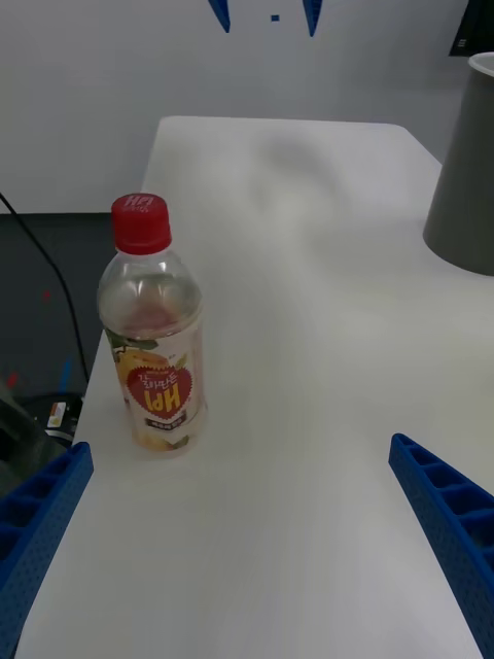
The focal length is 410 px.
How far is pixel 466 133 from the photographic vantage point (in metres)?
0.494

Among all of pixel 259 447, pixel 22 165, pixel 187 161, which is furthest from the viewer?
pixel 22 165

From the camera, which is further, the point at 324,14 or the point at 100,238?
the point at 100,238

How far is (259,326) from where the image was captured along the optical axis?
1.503 feet

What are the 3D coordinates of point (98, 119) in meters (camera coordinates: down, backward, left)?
(-0.924, -1.740, 0.628)

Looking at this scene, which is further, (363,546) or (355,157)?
(355,157)

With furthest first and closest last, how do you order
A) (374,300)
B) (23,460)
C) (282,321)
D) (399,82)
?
(399,82), (23,460), (374,300), (282,321)

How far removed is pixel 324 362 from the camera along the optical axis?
426 millimetres

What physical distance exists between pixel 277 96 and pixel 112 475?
1.823 m

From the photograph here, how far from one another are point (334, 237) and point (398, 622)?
0.486 metres

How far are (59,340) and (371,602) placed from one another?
1.424 metres

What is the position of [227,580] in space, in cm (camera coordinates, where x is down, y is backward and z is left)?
(16.9, -27.3, 1.0)

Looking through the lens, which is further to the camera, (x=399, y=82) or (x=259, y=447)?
(x=399, y=82)

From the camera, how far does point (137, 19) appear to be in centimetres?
150.6

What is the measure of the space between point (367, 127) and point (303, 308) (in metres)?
0.736

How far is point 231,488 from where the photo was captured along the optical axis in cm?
32.0

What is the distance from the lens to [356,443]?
359mm

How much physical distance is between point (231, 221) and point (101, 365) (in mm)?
323

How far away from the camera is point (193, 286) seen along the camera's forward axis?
25.7 cm

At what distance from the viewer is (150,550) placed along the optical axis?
0.926ft

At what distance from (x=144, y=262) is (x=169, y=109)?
5.861ft

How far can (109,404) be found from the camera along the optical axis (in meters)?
0.369

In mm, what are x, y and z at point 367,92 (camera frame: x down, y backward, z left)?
(-1045, -1738, -542)
